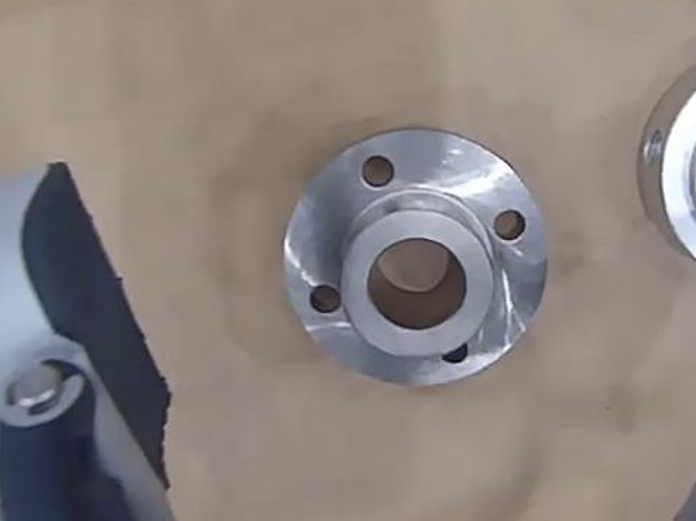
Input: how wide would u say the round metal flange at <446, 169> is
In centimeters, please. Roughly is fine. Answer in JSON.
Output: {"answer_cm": 6}
